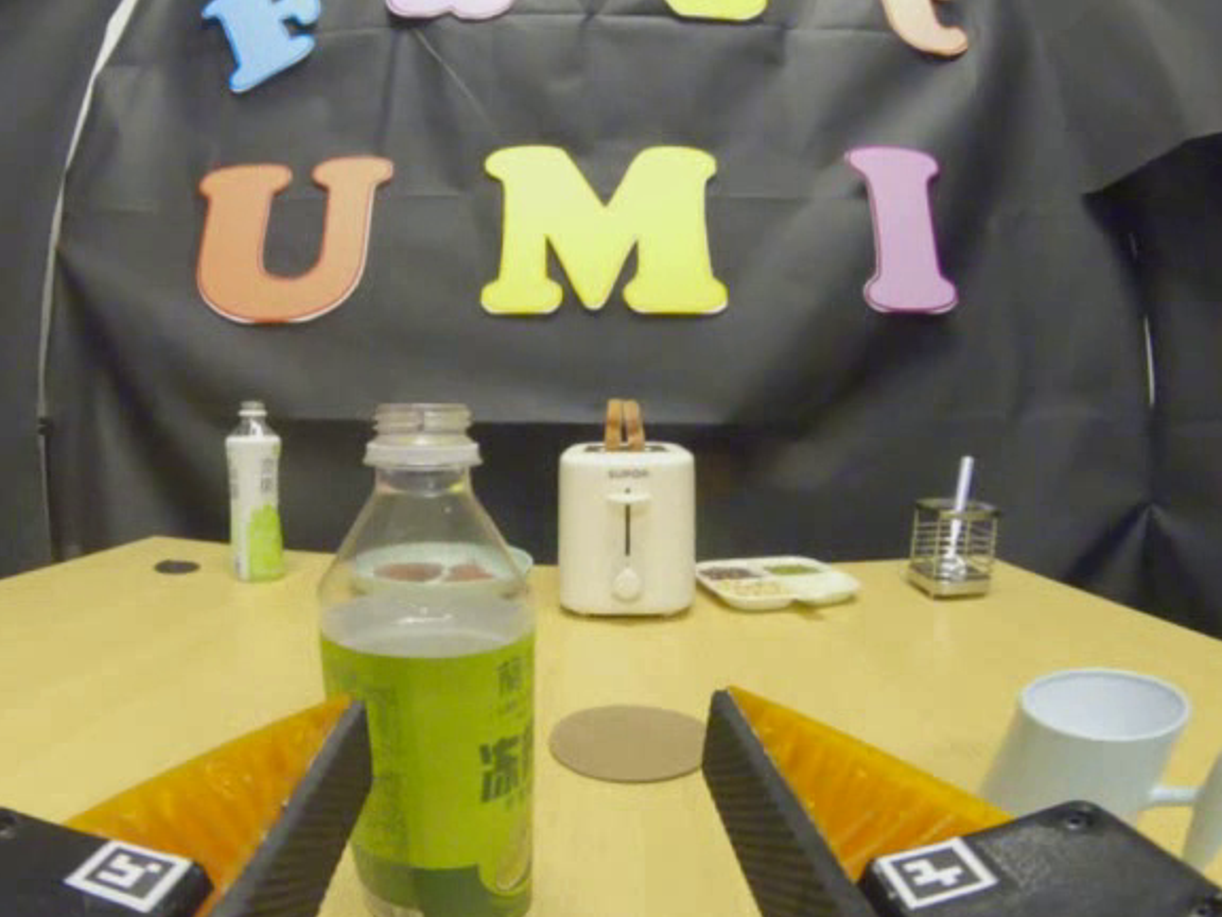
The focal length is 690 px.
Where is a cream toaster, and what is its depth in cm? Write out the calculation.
Position in the image: (629, 527)
Edge pixels: (559, 508), (694, 508)
Size in pixels = 694 - 559 = 135 px
Real size ~ 12.2 cm
Distance from the camera = focal length * real size / size in pixels = 690 * 12.2 / 135 = 62.4 cm
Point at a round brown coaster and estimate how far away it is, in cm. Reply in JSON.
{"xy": [629, 741], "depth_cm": 33.5}
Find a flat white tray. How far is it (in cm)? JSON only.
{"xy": [779, 580], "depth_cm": 63.9}
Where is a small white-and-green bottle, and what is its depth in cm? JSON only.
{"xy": [257, 493], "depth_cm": 68.3}
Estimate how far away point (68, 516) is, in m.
0.88
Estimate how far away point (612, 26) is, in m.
0.92
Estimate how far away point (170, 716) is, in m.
0.32
